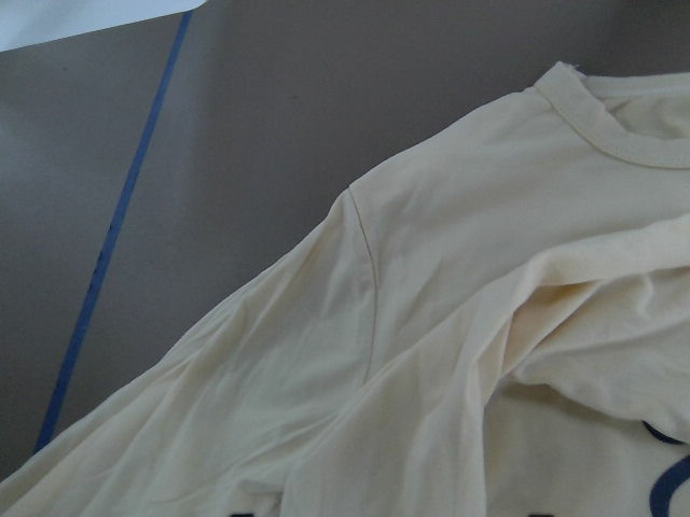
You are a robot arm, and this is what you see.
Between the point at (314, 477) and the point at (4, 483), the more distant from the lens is the point at (4, 483).
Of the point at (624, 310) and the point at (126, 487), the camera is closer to the point at (624, 310).
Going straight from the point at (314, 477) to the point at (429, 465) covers 5cm.
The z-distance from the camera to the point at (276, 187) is 32cm.
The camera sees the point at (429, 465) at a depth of 22cm.
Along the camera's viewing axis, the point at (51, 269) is 35cm out.
